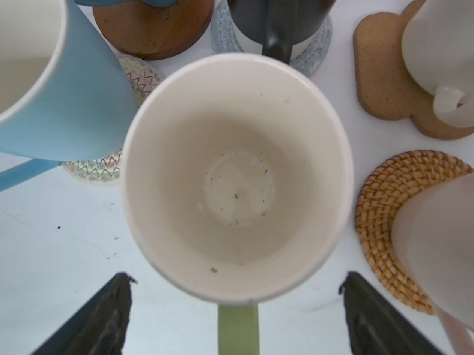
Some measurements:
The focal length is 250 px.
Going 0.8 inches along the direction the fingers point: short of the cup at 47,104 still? yes
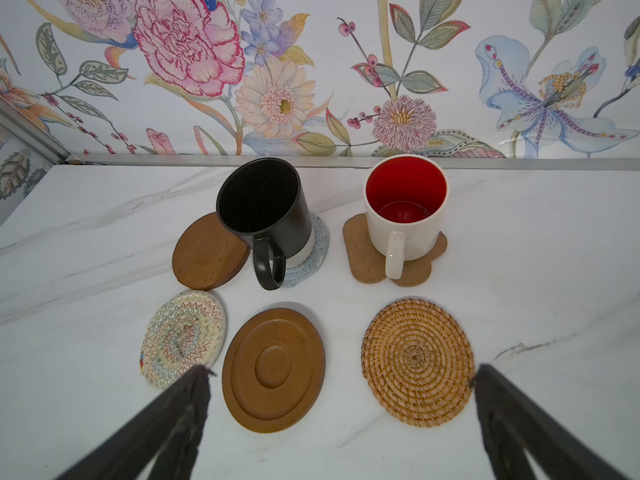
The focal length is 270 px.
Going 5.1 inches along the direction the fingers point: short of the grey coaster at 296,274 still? yes
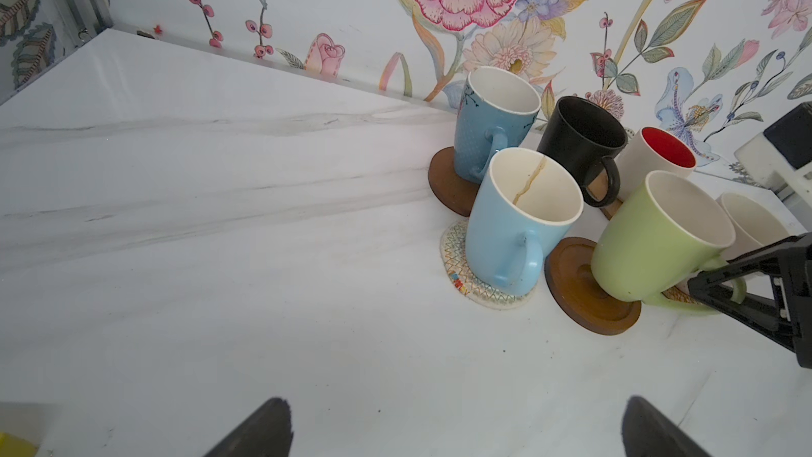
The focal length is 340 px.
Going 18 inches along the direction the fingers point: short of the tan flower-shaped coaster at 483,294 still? no
